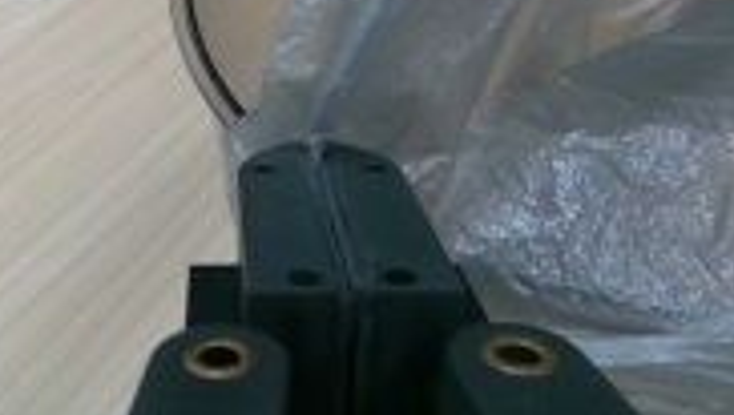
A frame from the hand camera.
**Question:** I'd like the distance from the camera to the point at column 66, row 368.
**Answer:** About 0.282 m.

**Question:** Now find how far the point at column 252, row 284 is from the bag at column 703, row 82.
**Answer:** About 0.126 m.

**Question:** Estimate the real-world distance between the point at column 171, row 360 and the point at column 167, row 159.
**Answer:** About 0.282 m.

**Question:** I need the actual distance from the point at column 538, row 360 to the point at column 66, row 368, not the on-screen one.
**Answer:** About 0.238 m.

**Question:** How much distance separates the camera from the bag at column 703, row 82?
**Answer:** About 0.177 m.

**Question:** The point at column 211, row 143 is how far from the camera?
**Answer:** About 0.349 m.

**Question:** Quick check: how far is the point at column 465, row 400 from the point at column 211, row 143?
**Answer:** About 0.290 m.

